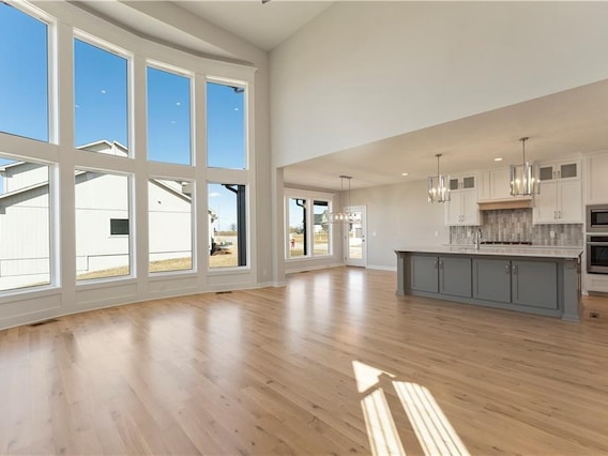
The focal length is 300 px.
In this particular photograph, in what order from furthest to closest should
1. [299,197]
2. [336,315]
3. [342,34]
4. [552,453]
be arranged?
[299,197], [342,34], [336,315], [552,453]

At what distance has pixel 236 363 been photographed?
9.48ft

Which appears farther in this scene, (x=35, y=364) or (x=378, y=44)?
(x=378, y=44)

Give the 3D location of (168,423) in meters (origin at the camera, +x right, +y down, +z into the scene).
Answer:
(-0.89, 1.28, 1.98)

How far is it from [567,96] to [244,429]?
14.4 feet

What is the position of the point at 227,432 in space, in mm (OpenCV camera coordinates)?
(-479, 1278, 1885)

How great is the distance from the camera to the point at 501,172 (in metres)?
6.86

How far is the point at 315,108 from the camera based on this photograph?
5.90 metres

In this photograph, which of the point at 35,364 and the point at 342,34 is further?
the point at 342,34

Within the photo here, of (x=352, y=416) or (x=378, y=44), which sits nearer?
(x=352, y=416)

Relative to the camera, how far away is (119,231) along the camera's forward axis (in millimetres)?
5424

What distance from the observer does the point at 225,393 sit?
2.35 metres

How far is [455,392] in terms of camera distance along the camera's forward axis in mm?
2356

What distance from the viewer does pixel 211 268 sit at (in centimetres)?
649

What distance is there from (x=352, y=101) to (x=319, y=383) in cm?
438

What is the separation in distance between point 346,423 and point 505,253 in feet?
13.0

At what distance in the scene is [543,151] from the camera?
5585 millimetres

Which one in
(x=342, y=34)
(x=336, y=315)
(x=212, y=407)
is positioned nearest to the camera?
(x=212, y=407)

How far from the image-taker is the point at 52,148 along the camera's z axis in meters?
4.57

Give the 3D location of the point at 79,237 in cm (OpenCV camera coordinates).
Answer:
(-372, 15, 496)

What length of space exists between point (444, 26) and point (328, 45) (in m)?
2.28

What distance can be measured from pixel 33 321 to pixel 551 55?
7270 millimetres

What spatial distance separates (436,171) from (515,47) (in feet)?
13.9
